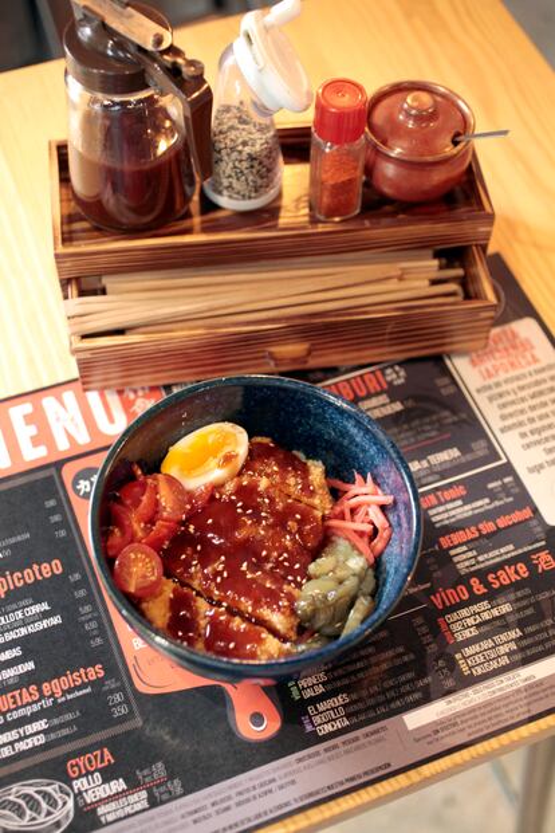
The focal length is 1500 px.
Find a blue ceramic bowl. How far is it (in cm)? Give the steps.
Pixel: (294, 432)
Edge pixels: (122, 435), (417, 547)
Size in the image = √((417 − 122)² + (547 − 435)²) = 316 px
True size ≈ 16.9 cm
Distance from the camera = focal length × true size ÷ size in the image = 1500 × 16.9 ÷ 316 = 80.2 cm
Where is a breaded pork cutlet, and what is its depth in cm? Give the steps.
Pixel: (248, 551)
Edge pixels: (203, 509), (298, 620)
Size in the image = √((298 − 203)² + (620 − 509)²) = 146 px
True size ≈ 7.6 cm
Distance from the camera = focal length × true size ÷ size in the image = 1500 × 7.6 ÷ 146 = 78.1 cm
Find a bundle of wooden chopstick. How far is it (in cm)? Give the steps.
Pixel: (266, 293)
Edge pixels: (67, 311), (461, 274)
Size in the image = √((461 − 67)² + (311 − 274)²) = 396 px
True size ≈ 22.7 cm
Distance from the camera = focal length × true size ÷ size in the image = 1500 × 22.7 ÷ 396 = 86.0 cm
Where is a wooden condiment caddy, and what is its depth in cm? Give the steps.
Pixel: (272, 285)
Edge pixels: (67, 297), (485, 268)
Size in the image = √((485 − 67)² + (297 − 268)²) = 419 px
True size ≈ 24.0 cm
Distance from the camera = focal length × true size ÷ size in the image = 1500 × 24.0 ÷ 419 = 85.9 cm
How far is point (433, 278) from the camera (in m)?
0.877
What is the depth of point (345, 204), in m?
0.844
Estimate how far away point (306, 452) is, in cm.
82.9
